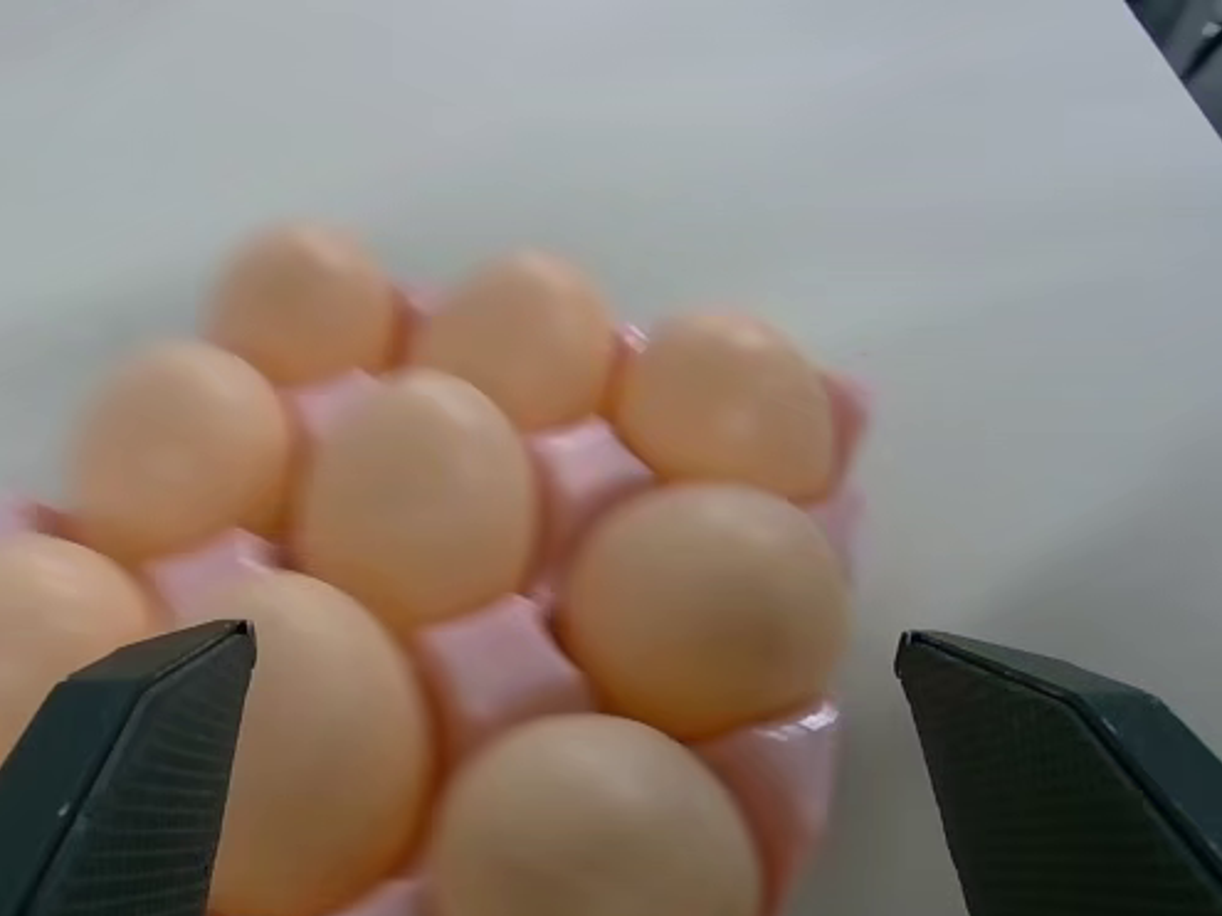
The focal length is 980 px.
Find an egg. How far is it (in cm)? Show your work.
Position in the image: (596, 882)
Endpoints: (428, 883), (759, 883)
Span in pixels = 759 - 428 = 331 px
Real span ≈ 3.9 cm
Distance = focal length × real span / span in pixels = 980 × 3.9 / 331 = 11.5 cm
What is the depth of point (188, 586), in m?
0.149
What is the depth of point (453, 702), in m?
0.134
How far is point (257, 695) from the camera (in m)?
0.127
